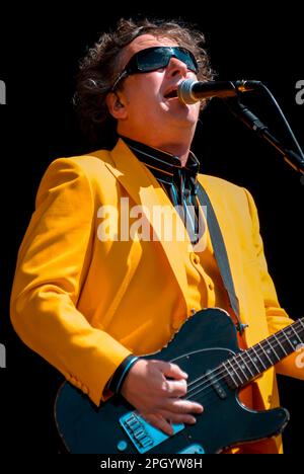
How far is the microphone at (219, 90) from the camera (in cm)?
540.4
